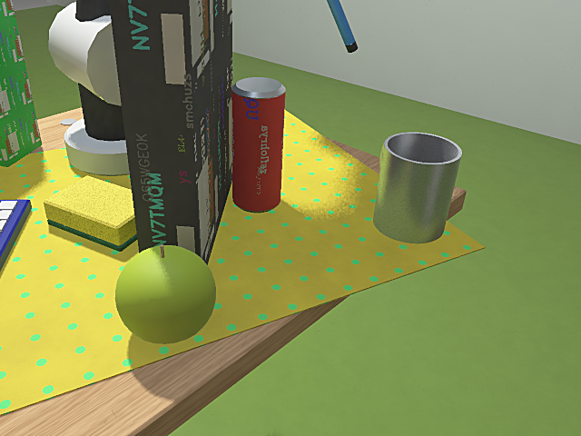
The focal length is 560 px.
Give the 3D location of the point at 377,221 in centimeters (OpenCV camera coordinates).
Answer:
(8.9, 0.3, 57.8)

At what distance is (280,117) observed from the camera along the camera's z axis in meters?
0.548

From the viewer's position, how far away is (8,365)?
15.73 inches

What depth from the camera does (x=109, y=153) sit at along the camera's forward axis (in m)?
0.631

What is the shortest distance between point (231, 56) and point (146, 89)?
0.200 m

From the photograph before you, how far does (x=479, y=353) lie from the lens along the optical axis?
4.957ft

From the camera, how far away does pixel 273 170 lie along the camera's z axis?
1.877 ft

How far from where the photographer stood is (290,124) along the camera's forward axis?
804 millimetres

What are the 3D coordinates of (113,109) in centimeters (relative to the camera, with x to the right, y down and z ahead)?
(-20.5, -12.5, 63.2)

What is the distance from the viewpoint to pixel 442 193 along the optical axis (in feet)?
1.761

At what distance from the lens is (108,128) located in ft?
2.107

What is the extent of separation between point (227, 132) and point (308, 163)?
0.148 metres

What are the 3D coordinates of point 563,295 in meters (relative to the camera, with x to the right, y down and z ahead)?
(0.827, 0.236, 1.739)

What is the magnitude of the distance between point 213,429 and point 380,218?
882 millimetres

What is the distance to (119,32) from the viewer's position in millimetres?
372

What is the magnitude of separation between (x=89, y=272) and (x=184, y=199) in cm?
13.0

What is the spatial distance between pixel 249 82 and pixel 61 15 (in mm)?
250
